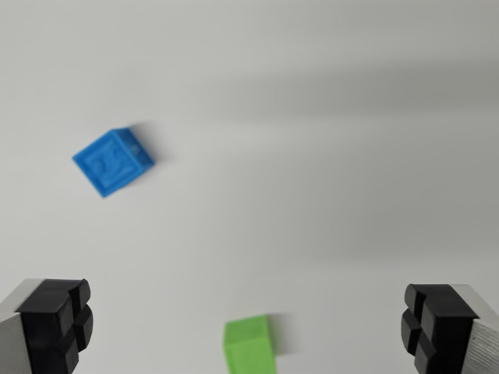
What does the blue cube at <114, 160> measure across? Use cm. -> Close to 7.0 cm.
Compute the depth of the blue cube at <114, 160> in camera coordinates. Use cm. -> About 41.9 cm.
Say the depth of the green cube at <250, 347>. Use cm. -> 45.1 cm, roughly.
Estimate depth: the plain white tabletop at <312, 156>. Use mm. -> Roughly 465 mm from the viewpoint.
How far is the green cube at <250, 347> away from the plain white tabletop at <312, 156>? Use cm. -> About 23.1 cm, straight-line.
